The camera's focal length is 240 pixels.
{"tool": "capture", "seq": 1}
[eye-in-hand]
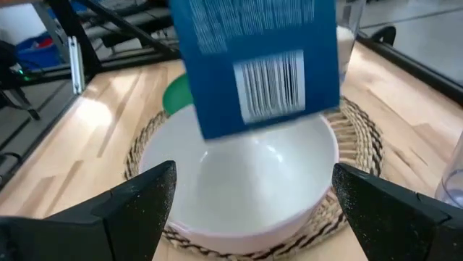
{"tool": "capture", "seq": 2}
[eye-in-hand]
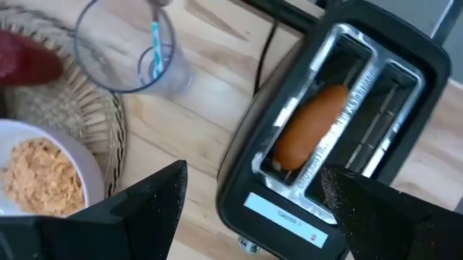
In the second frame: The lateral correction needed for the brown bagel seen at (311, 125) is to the right.
